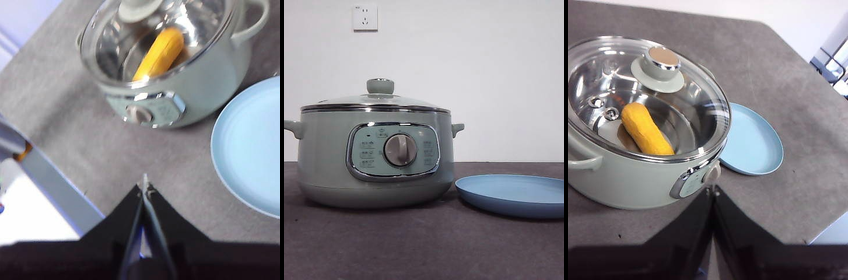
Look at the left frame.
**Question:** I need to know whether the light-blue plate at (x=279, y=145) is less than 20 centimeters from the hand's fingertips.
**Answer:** Nope

